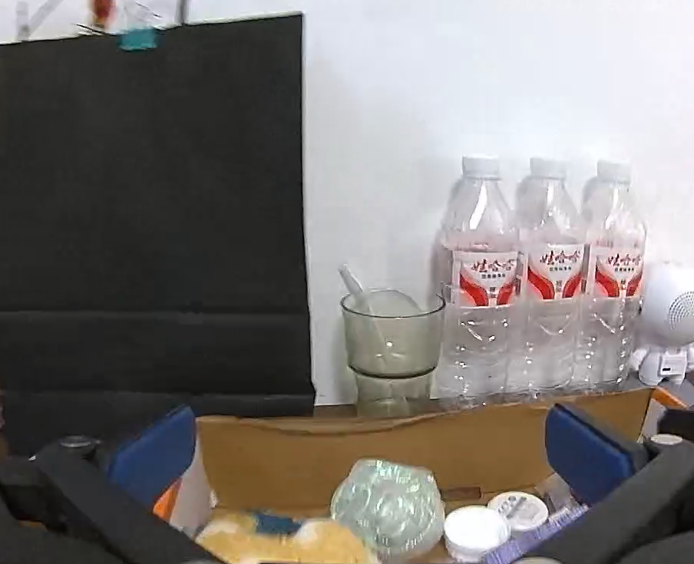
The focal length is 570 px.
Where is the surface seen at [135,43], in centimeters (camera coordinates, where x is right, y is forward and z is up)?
(-14.8, 35.3, 16.3)

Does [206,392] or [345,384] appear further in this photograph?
[345,384]

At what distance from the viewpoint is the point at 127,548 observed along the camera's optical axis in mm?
64

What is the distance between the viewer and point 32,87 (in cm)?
34.8

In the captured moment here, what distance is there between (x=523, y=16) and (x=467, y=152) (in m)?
0.136

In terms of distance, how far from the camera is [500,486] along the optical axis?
0.376m

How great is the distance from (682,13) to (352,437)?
0.504 m

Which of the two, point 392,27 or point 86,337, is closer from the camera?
point 86,337

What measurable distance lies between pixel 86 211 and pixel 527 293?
351mm

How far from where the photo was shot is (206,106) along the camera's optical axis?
360mm

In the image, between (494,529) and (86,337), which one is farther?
(86,337)

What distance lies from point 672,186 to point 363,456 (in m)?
0.402

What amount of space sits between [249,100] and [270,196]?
0.065m

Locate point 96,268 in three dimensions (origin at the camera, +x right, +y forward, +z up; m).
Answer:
(-0.177, 0.377, 0.009)

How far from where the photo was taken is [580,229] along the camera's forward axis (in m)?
0.473

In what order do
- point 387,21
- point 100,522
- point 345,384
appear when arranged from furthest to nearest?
point 345,384 > point 387,21 > point 100,522

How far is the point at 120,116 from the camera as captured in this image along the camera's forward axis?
35.9cm

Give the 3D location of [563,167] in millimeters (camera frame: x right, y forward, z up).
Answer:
(183, 458, 97)

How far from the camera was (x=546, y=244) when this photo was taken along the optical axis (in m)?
0.455

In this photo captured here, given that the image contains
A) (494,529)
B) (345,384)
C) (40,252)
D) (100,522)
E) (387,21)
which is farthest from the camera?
(345,384)

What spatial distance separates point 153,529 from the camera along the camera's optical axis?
2.73 inches

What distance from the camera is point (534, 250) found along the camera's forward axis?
18.00 inches

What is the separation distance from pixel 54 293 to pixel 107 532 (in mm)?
359
